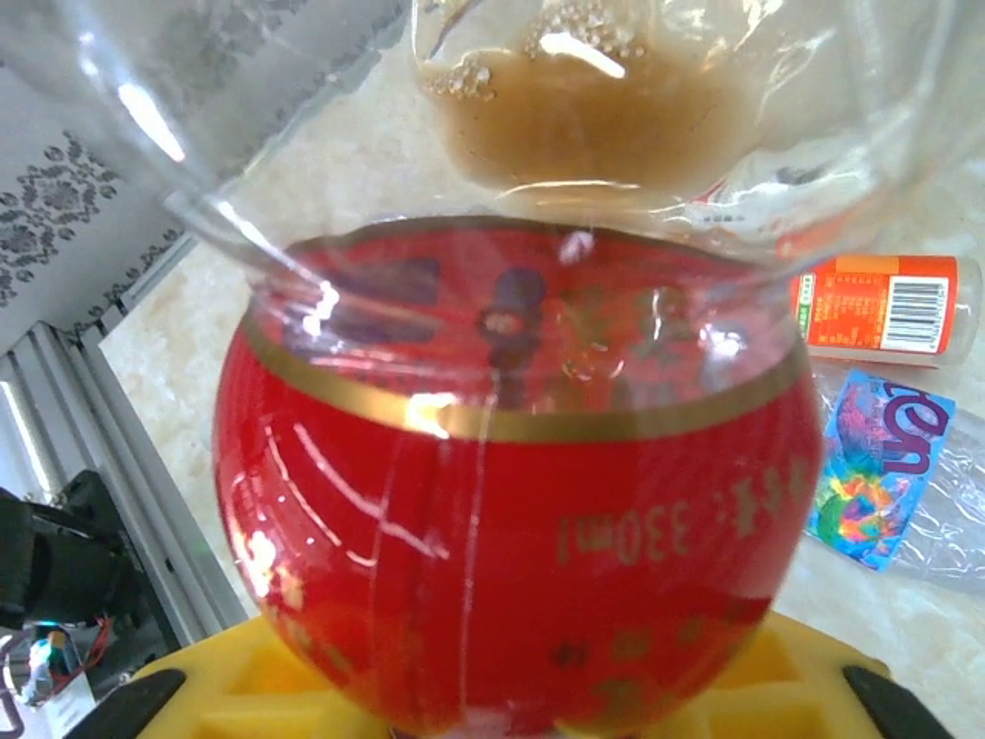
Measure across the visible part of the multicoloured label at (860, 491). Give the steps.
Real span: about 8.6 cm
Opposite edges: (836, 548), (905, 387)
Span in the image = sqrt((905 - 836)^2 + (548 - 387)^2) = 175 px
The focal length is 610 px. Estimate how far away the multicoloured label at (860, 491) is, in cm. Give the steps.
Depth = focal length * real span / span in the image = 610 * 8.6 / 175 = 30.0 cm
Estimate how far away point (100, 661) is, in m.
0.44
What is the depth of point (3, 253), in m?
0.57
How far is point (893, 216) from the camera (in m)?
0.37
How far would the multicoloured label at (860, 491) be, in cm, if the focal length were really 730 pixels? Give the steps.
Depth = focal length * real span / span in the image = 730 * 8.6 / 175 = 35.9 cm
